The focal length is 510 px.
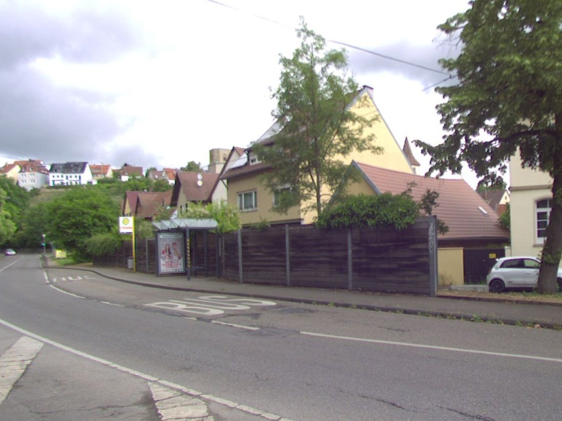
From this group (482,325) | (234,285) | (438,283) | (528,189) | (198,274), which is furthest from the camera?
(198,274)

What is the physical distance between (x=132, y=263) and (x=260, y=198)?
943 centimetres

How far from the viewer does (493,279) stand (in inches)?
852

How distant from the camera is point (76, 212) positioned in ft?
163

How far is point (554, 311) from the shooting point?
9.48 metres

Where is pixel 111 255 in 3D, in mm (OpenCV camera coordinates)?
(-13018, 3504, 41631)

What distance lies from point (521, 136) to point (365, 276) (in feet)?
19.4

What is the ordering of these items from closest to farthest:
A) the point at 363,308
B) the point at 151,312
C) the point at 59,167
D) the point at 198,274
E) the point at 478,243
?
the point at 363,308, the point at 151,312, the point at 198,274, the point at 478,243, the point at 59,167

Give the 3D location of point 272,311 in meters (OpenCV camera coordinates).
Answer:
(-0.20, 2.42, 12.70)

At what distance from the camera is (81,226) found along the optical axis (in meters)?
50.6

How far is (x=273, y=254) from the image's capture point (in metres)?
18.3

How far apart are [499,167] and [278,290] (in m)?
8.05

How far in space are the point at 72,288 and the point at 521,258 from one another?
20.3 m

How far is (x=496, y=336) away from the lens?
26.3ft

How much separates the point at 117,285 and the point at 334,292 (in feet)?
44.9

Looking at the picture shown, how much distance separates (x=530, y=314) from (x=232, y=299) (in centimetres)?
896

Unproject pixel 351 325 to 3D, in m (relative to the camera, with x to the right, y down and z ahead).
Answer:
(1.39, 2.21, 9.90)

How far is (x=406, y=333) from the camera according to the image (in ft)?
28.9

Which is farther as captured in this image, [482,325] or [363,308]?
[363,308]

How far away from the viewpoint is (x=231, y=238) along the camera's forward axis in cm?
2134

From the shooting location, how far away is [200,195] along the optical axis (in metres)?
58.7

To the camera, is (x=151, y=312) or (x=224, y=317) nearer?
(x=224, y=317)

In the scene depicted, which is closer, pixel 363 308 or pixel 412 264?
pixel 363 308
